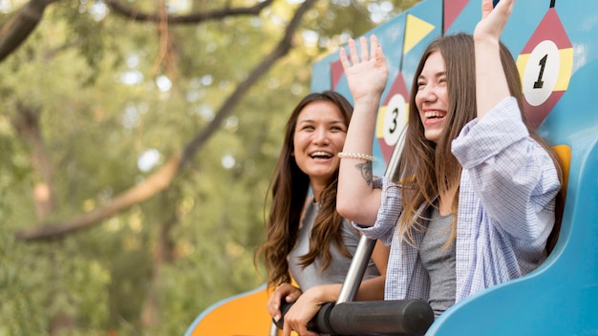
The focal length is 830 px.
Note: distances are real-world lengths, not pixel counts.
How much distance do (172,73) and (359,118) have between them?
13.0 ft

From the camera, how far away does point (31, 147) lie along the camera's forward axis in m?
6.74

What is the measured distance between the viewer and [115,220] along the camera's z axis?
1197 cm

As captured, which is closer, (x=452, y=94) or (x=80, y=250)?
(x=452, y=94)

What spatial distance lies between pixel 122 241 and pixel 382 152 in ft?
27.4

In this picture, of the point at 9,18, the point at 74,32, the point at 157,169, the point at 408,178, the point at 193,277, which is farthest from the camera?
the point at 157,169

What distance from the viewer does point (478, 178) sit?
1601 mm

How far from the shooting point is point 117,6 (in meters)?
4.96

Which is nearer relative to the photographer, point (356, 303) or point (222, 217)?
point (356, 303)

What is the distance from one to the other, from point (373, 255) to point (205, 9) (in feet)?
12.7

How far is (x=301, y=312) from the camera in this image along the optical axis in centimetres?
215

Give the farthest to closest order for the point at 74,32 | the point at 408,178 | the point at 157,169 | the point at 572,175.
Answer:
1. the point at 157,169
2. the point at 74,32
3. the point at 408,178
4. the point at 572,175

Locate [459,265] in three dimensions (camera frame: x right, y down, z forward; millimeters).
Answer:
(334, 203, 1732)

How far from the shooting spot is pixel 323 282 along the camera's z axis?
2.46 metres

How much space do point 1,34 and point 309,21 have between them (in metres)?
3.57

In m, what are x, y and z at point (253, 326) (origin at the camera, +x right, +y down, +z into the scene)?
(-0.17, 0.58, 3.05)

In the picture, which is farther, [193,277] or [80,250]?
[80,250]

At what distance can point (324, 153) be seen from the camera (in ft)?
8.25

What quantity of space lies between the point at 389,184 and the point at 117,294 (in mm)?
10246

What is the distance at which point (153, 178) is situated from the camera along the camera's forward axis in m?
7.48

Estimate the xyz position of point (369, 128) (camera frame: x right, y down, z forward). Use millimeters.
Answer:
(174, -98, 2068)

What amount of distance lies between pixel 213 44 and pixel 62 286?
3053 millimetres

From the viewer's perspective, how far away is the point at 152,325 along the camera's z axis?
10.1 meters
